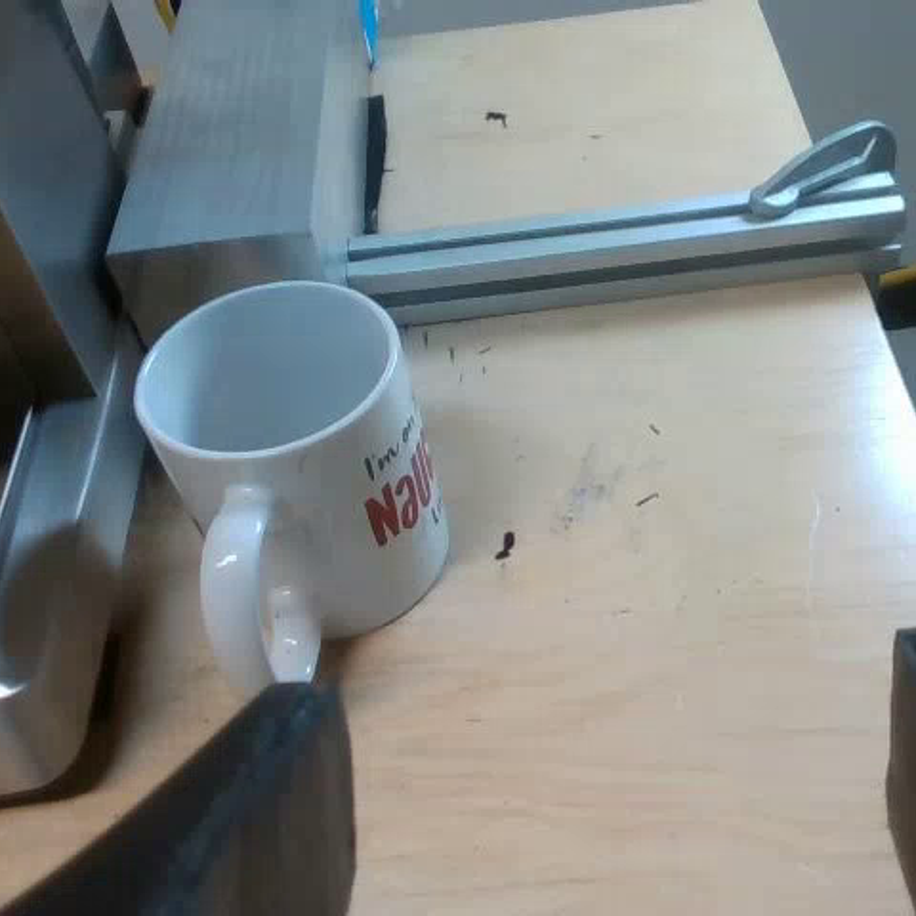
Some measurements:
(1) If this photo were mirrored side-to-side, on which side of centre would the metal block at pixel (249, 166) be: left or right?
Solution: right
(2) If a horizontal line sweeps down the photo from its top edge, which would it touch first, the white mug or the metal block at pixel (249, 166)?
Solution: the metal block
